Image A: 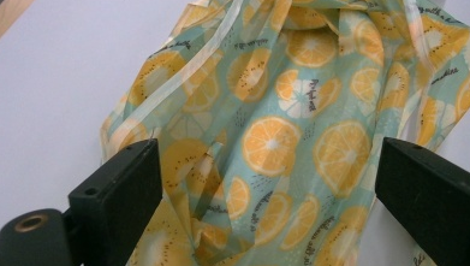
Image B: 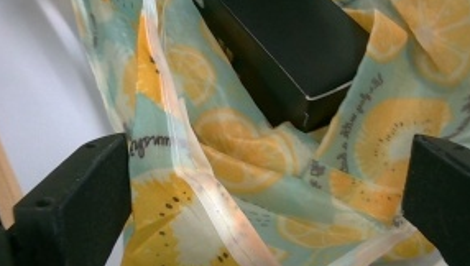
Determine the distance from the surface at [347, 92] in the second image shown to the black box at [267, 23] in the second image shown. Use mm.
Taking depth into account, the surface at [347, 92] in the second image shown and the black box at [267, 23] in the second image shown are 49 mm apart.
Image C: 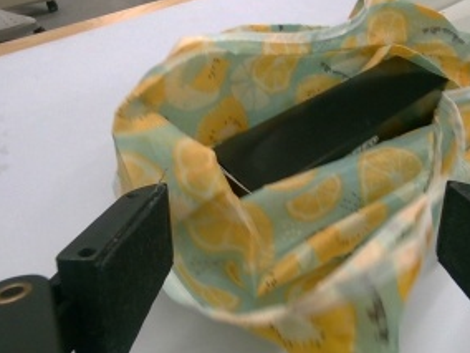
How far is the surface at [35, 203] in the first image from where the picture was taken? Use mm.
Looking through the camera, the surface at [35, 203] in the first image is about 231 mm away.
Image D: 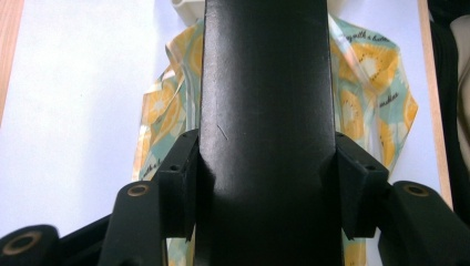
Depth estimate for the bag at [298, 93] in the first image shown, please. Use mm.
The bag at [298, 93] in the first image shown lies at roughly 237 mm from the camera.
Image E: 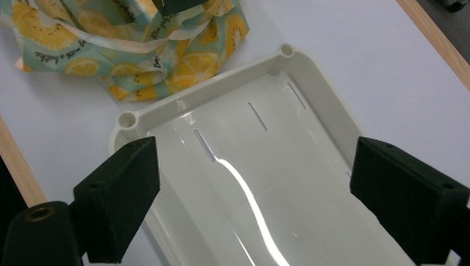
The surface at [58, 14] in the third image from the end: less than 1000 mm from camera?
No
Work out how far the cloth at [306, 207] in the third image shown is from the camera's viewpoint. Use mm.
The image puts the cloth at [306, 207] in the third image shown at a depth of 180 mm.
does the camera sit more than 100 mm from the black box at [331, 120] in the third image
Yes
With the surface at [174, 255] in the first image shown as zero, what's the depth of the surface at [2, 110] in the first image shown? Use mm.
The camera's distance to the surface at [2, 110] in the first image shown is greater than its distance to the surface at [174, 255] in the first image shown by 140 mm.
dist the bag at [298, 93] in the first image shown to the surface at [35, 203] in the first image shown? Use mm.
Between the bag at [298, 93] in the first image shown and the surface at [35, 203] in the first image shown, the distance is 254 mm.
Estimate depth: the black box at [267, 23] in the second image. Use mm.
The black box at [267, 23] in the second image sits 165 mm from the camera.
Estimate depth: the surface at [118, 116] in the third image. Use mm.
The surface at [118, 116] in the third image appears at a camera distance of 167 mm.
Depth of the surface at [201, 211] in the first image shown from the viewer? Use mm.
Relative to the camera, the surface at [201, 211] in the first image shown sits at a depth of 200 mm.
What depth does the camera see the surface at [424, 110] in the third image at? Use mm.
The distance between the camera and the surface at [424, 110] in the third image comes out to 252 mm.
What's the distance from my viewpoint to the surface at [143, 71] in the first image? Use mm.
The surface at [143, 71] in the first image has a depth from the camera of 165 mm.
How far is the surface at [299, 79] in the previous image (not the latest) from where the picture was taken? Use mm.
The z-distance from the camera to the surface at [299, 79] in the previous image (not the latest) is 91 mm.
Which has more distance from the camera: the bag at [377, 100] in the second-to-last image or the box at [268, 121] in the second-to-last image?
Comparing how far the box at [268, 121] in the second-to-last image and the bag at [377, 100] in the second-to-last image are from the camera, the farther is the bag.
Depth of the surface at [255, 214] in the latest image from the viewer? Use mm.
Seen from the camera, the surface at [255, 214] in the latest image lies at a depth of 220 mm.
